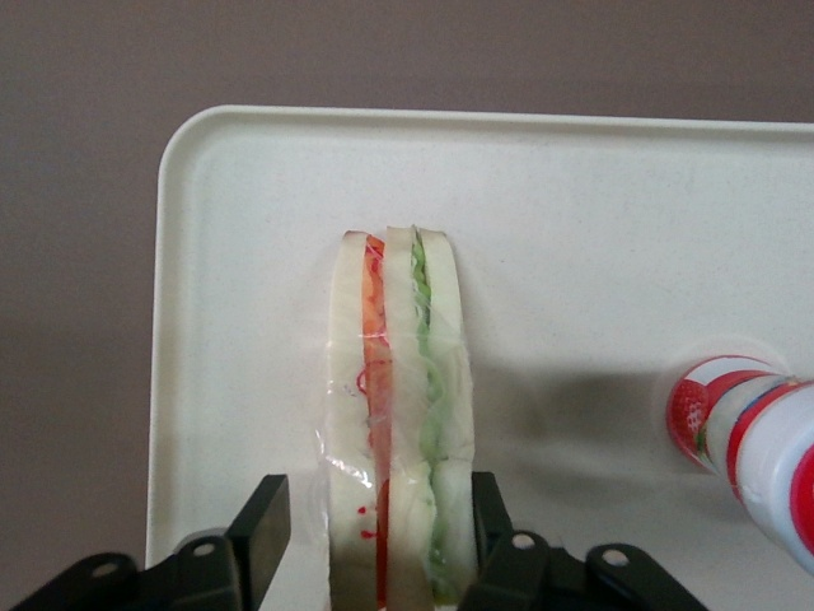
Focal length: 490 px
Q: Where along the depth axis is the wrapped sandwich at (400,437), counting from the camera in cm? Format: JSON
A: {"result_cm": 13.2}
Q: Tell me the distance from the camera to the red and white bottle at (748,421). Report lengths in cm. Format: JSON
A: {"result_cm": 15.7}
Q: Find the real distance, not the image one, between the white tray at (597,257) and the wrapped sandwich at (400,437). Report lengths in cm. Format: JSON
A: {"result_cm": 12.7}
